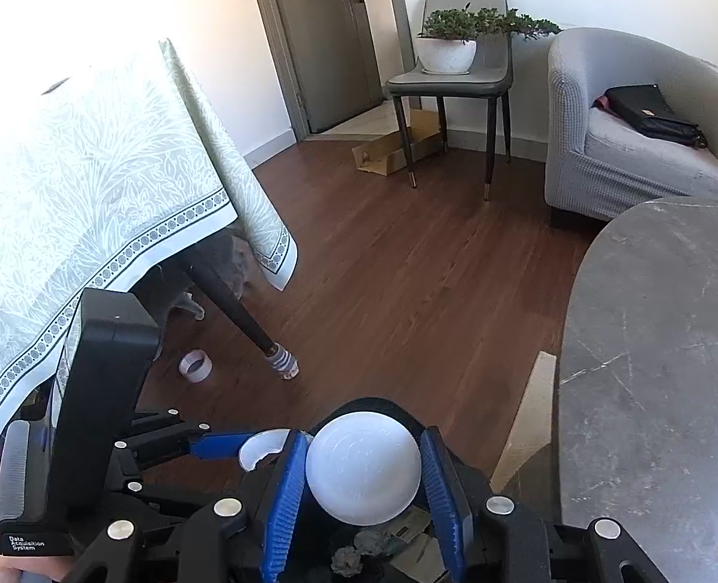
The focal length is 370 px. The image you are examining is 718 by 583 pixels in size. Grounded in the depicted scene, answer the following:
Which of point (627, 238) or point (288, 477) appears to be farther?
point (627, 238)

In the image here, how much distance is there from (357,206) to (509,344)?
80.5 cm

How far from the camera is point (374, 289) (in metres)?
0.99

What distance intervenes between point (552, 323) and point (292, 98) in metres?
1.97

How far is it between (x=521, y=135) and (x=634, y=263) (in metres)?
1.52

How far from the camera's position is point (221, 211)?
460 millimetres

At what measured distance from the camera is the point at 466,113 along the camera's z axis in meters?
1.51

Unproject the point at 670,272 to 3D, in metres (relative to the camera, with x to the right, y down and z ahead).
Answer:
(0.188, -0.020, 0.164)

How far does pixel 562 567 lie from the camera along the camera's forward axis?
5.5 cm

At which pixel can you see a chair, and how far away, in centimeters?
(454, 86), 103.3 centimeters

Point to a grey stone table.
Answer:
[694,356]

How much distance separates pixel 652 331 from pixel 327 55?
251.9 centimetres

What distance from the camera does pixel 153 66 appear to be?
0.34 meters

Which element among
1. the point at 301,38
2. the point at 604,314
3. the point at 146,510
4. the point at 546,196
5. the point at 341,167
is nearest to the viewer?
the point at 146,510

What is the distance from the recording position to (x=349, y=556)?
0.46 metres

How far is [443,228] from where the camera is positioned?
1.15 m

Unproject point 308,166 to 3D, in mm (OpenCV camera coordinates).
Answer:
(-253, -642, 1800)

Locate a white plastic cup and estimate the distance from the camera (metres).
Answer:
(362, 468), 0.106 metres

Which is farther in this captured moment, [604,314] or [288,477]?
[604,314]

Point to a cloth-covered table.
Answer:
(34, 206)

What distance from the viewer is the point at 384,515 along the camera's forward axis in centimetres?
9.8
